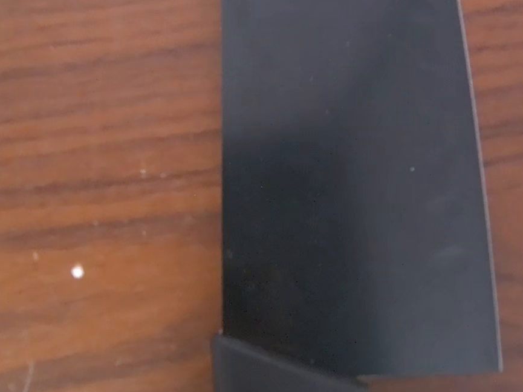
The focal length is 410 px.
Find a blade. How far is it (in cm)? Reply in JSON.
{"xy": [360, 282], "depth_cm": 10.1}
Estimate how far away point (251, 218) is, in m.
0.104
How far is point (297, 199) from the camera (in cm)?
10.5
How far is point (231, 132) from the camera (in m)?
0.108
